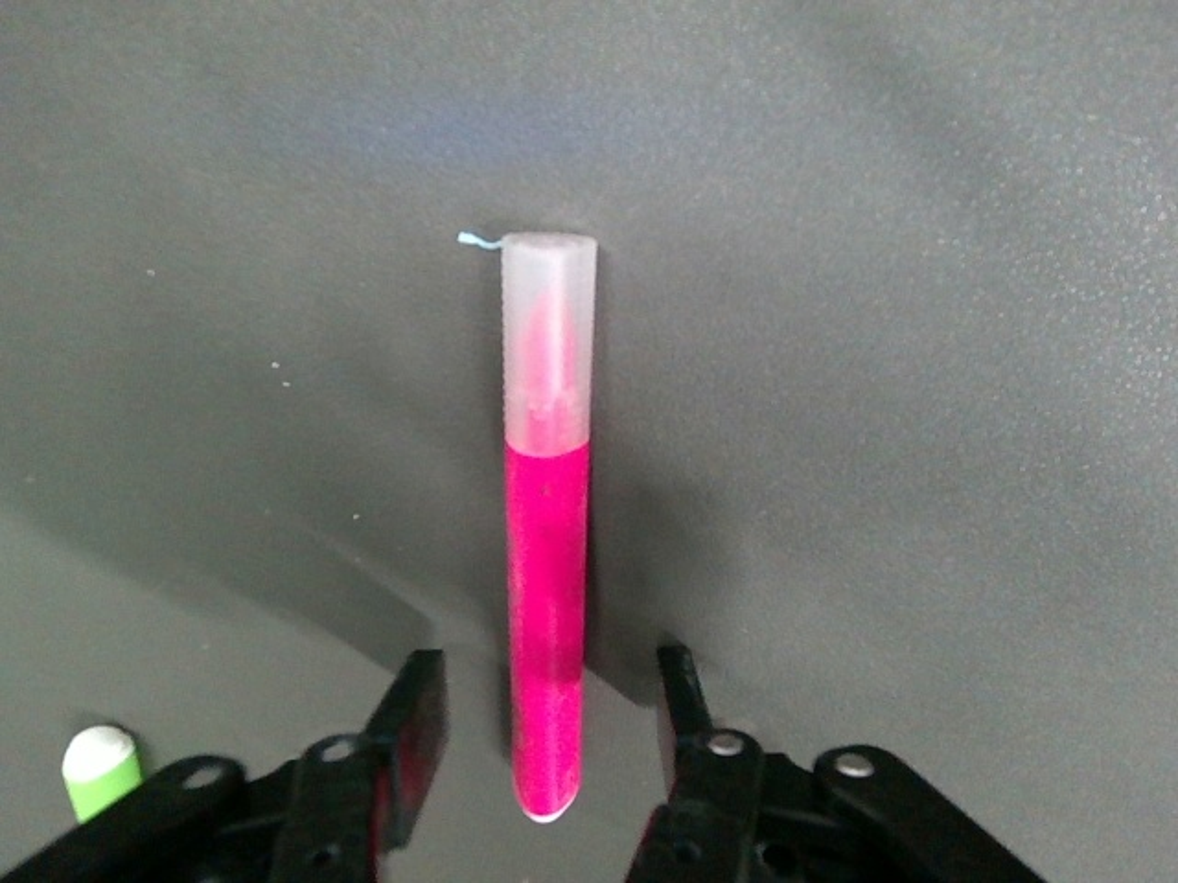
(1) open gripper how much for the pink marker (inches)?
Solution: 0.6 inches
(2) What's the camera depth reading for the pink marker?
[A] 6.6 inches [B] 4.4 inches [C] 3.0 inches
Solution: [B] 4.4 inches
